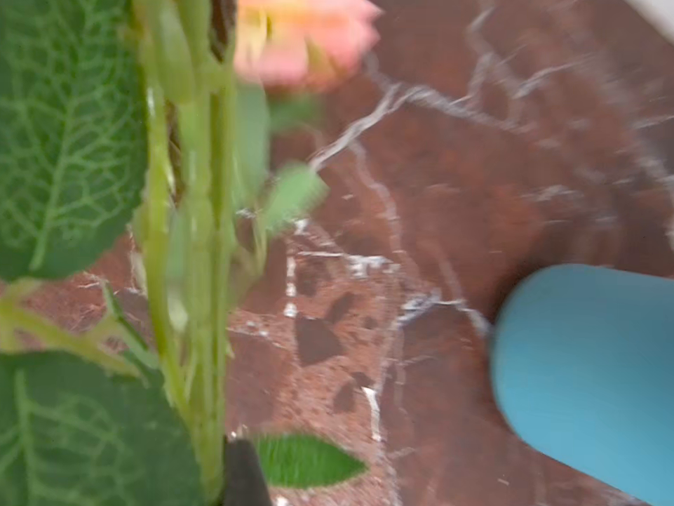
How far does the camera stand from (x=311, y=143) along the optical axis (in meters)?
0.242

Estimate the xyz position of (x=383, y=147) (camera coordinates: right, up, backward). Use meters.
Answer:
(0.022, 0.054, -0.263)

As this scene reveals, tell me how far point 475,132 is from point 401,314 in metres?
0.106

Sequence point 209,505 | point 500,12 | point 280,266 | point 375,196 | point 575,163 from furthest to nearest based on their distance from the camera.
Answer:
point 575,163
point 500,12
point 375,196
point 280,266
point 209,505

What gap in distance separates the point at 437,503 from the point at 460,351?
0.078m

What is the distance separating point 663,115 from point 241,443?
14.54 inches

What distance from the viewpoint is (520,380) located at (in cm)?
28.2

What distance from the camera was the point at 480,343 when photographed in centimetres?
30.2

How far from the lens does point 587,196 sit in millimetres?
335

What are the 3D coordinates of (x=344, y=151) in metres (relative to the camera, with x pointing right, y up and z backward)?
(0.002, 0.050, -0.252)

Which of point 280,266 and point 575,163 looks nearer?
point 280,266

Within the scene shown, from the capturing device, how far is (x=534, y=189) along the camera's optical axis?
1.033ft

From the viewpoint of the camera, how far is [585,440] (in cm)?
26.3

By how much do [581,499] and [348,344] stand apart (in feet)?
0.604

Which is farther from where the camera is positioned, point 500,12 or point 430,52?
point 500,12

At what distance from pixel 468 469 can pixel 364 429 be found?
0.071 m

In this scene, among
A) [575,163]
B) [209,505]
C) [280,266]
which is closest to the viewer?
[209,505]

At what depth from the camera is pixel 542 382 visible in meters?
0.273

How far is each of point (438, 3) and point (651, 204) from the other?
19.0 cm

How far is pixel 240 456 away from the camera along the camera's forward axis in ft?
0.291

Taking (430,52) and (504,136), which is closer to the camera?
(430,52)

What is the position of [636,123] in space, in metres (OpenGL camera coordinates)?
(0.181, 0.080, -0.352)

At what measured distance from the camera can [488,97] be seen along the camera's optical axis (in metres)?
0.295
